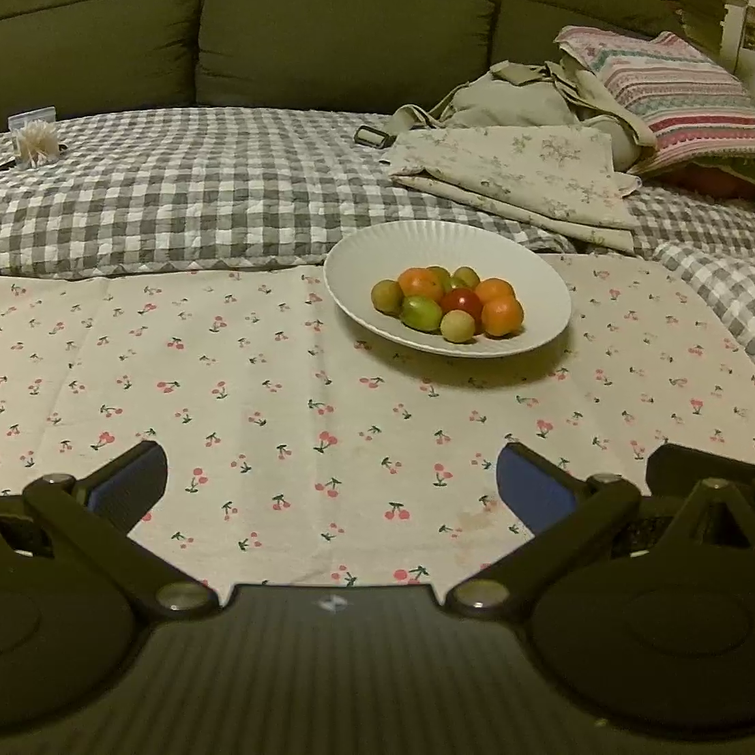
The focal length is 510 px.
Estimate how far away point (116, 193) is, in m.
0.489
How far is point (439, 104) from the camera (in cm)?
83.8
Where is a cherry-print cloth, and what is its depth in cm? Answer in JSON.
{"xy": [202, 387], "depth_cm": 36.1}
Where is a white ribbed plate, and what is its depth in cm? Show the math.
Pixel: (547, 292)
Edge pixels: (322, 267), (571, 310)
Size in pixels = √((571 - 322)² + (310 - 267)²) = 253 px
Real size ≈ 21.3 cm
Depth = focal length × real size / size in pixels = 510 × 21.3 / 253 = 42.9 cm
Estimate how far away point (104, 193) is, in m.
0.489
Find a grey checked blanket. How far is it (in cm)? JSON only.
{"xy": [202, 196], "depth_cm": 49.5}
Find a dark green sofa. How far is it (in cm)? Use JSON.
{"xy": [339, 19], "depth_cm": 83.1}
